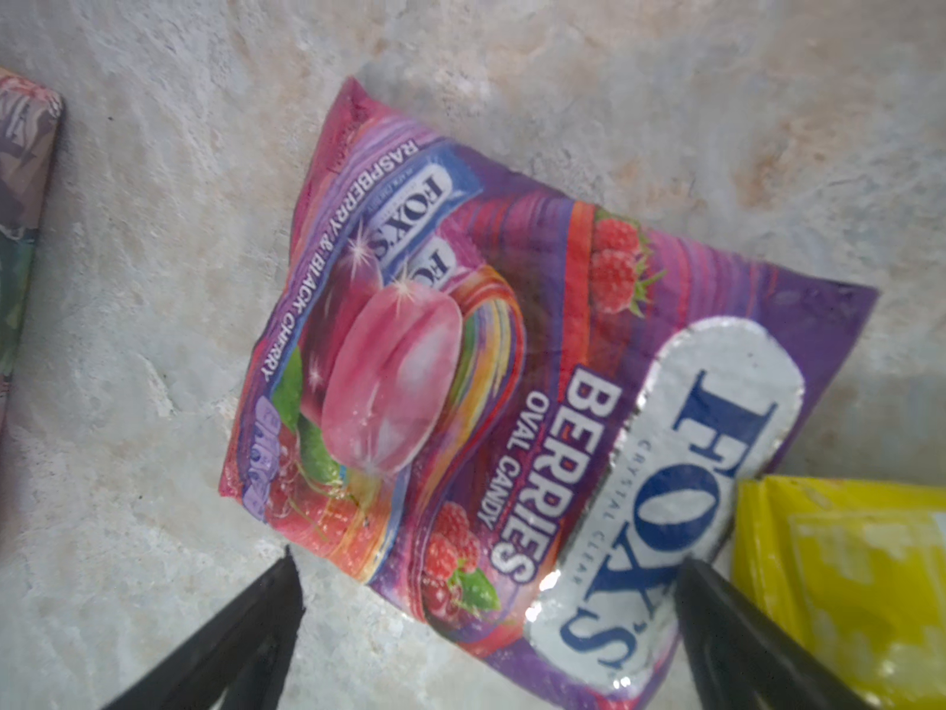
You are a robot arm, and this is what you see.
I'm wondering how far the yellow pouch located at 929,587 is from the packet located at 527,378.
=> about 3.4in
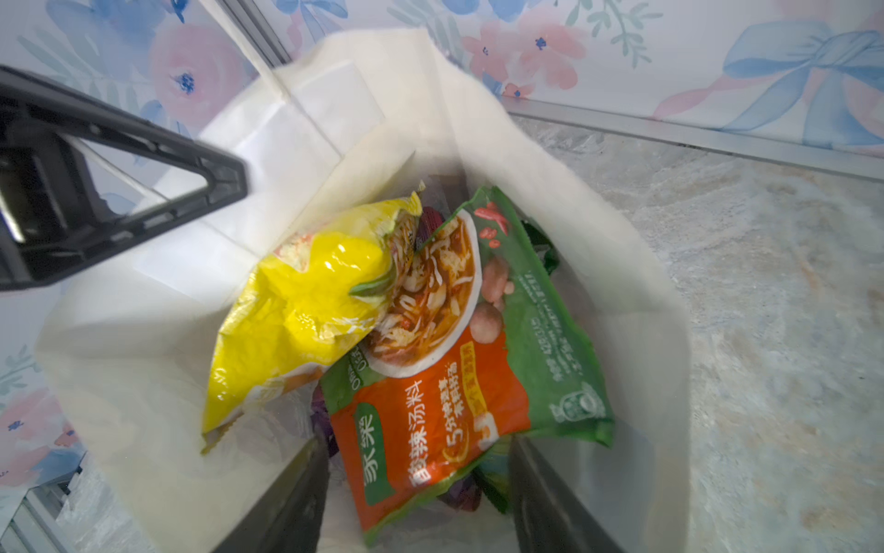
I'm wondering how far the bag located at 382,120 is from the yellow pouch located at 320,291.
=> about 3.7in
